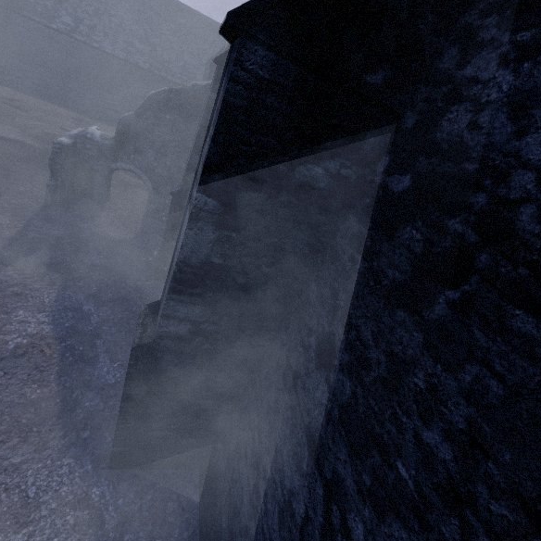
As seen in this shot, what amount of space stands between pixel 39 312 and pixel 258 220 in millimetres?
5174

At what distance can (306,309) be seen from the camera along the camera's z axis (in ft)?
8.07

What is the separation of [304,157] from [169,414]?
304cm

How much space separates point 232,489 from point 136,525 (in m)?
1.47

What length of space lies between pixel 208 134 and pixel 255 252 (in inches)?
35.1

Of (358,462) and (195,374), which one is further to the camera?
(195,374)

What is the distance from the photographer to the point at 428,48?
1.76 meters

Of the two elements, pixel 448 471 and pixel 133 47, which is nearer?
pixel 448 471

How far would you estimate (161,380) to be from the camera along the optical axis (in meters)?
2.95

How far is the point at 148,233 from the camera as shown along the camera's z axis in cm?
895

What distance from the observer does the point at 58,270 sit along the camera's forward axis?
245 inches

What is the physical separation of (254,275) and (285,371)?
868 millimetres

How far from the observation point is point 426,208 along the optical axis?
1589 mm

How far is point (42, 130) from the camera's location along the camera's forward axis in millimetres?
12566

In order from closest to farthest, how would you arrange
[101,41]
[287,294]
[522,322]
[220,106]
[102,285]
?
[522,322], [220,106], [287,294], [102,285], [101,41]

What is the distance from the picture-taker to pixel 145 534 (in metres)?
3.31

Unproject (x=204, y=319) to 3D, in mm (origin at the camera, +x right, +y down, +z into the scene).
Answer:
(-593, 438, 2615)

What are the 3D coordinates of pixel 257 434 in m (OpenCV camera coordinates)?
(-0.13, 1.54, 2.74)

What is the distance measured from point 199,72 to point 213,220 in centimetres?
3290

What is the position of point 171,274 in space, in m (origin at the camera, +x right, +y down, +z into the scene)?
(-0.80, 0.04, 2.37)

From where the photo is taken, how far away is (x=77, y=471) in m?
3.53

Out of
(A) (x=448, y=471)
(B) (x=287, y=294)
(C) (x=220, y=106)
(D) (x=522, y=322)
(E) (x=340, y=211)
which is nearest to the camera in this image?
(D) (x=522, y=322)

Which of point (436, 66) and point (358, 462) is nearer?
point (358, 462)
